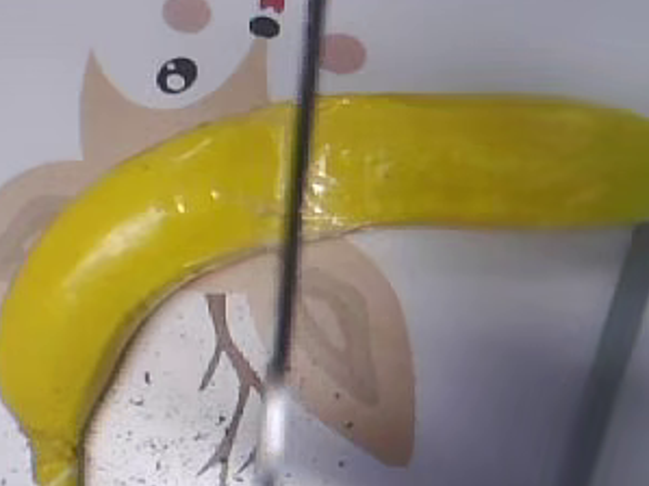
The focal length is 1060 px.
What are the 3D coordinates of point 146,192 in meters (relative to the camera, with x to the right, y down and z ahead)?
(-0.042, -0.012, 0.251)

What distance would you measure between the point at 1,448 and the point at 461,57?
161 millimetres

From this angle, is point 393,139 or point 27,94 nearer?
point 393,139

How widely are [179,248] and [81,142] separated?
5.5 cm

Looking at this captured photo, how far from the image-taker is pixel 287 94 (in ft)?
0.933

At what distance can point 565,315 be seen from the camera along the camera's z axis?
0.277 metres

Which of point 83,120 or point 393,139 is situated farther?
point 83,120

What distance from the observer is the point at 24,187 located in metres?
0.286

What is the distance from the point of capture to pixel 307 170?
0.253m

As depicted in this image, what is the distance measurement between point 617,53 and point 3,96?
0.529ft

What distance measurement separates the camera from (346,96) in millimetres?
254

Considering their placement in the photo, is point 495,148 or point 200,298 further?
point 200,298

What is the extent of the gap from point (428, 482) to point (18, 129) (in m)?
0.145

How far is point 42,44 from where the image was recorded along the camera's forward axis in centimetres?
28.8

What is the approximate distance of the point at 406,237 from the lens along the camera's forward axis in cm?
27.9

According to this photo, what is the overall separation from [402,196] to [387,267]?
3.2 centimetres

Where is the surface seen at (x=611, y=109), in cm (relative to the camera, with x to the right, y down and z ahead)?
(6.5, -3.0, 25.5)

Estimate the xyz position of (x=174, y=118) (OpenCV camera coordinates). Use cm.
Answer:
(-4.0, -3.3, 28.6)

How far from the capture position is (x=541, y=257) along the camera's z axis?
0.278 meters

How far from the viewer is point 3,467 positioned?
0.281 metres

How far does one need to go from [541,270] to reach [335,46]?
0.079 meters
